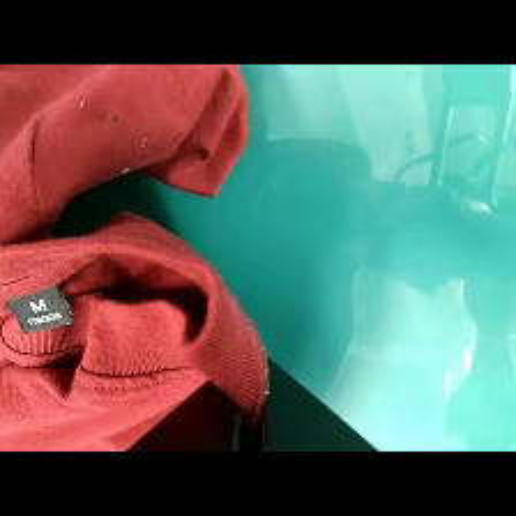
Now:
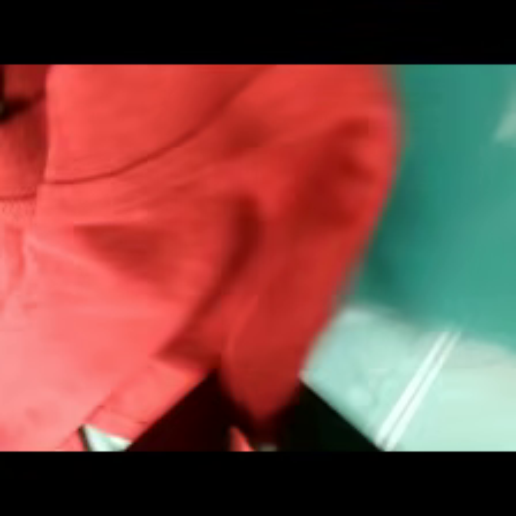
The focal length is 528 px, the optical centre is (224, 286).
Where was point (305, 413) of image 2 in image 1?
on the gripper
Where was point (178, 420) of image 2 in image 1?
on the gripper
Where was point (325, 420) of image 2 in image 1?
on the gripper
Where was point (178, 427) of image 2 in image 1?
on the gripper
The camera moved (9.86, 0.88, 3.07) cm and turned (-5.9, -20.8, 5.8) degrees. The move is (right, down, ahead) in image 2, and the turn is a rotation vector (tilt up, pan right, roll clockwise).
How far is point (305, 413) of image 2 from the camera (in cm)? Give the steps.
Same point in image 1: it moves with the camera, so can't triangulate
Estimated depth ≈ 12.1 cm
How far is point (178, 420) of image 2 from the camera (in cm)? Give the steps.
Same point in image 1: it moves with the camera, so can't triangulate
Estimated depth ≈ 11.8 cm
